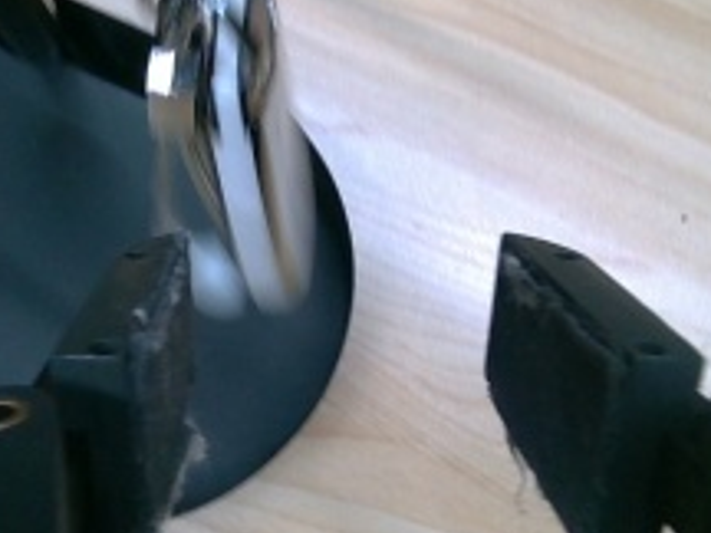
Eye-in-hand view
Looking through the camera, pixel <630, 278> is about 262 mm away.
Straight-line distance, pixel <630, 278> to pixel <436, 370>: 77 mm.
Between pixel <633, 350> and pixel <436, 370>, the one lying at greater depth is pixel <436, 370>.
